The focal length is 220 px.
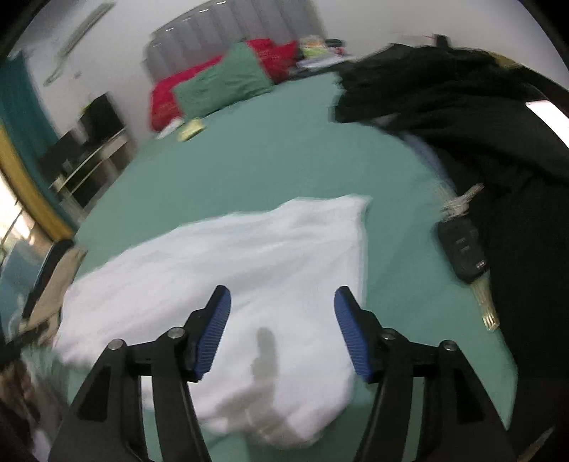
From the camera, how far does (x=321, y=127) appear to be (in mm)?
407

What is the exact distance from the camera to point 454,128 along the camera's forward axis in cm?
17.9

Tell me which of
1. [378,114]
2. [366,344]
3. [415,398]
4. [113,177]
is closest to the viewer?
[366,344]

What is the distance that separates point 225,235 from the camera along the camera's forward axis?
258 mm

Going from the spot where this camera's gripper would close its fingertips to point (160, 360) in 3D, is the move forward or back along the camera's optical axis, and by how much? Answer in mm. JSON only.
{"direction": "back", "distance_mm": 72}

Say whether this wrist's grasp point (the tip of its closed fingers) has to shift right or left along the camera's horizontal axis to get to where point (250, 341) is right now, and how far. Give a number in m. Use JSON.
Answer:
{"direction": "left", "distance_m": 0.029}

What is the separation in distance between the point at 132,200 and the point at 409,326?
69.2 centimetres

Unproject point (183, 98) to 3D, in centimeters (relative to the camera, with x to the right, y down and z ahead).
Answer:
(-62.6, -84.2, 105.5)

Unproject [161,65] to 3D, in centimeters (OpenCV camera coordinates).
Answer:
(-102.5, -140.0, 118.7)

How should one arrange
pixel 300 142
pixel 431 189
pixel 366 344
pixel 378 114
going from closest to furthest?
pixel 366 344, pixel 431 189, pixel 378 114, pixel 300 142

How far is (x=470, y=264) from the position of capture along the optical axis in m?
0.130

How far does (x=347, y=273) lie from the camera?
7.07 inches

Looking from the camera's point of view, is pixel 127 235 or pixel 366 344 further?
pixel 127 235

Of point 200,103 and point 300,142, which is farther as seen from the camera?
point 200,103

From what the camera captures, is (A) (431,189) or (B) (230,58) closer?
(A) (431,189)

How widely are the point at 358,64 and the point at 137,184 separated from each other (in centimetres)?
76.8

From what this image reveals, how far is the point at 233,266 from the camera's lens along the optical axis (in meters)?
0.216

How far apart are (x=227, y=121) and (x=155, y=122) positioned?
0.925 metres

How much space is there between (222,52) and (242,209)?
67.50 inches

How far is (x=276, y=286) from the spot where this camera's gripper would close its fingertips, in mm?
64

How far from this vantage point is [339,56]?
0.853 m

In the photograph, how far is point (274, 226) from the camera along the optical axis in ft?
0.787

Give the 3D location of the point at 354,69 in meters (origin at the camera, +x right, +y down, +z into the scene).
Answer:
(0.160, -0.380, 0.378)

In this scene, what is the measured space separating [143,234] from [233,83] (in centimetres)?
91.7

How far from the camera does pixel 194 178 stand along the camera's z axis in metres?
0.436

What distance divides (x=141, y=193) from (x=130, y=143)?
1640 millimetres

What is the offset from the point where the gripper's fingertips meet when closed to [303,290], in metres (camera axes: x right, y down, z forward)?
(0.015, 0.011, 0.053)
